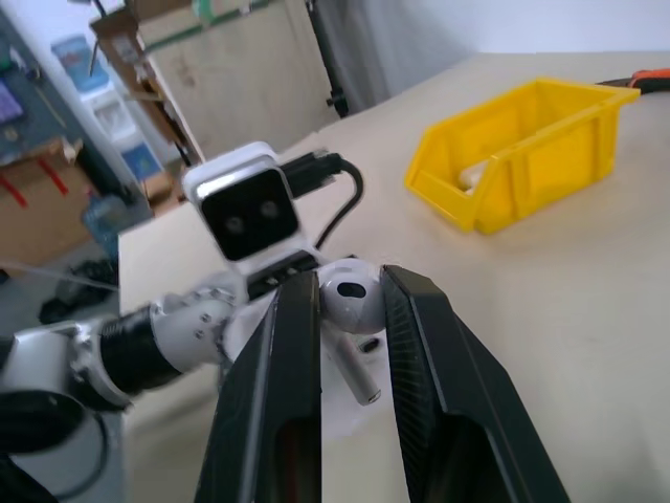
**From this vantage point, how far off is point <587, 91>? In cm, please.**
approximately 40.3 cm

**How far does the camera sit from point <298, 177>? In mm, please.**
approximately 216 mm

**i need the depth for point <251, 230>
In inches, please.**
approximately 8.1 in

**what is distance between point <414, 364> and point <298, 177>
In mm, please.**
approximately 161 mm

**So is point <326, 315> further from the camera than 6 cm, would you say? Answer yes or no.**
yes

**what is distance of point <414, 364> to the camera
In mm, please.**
approximately 69 mm

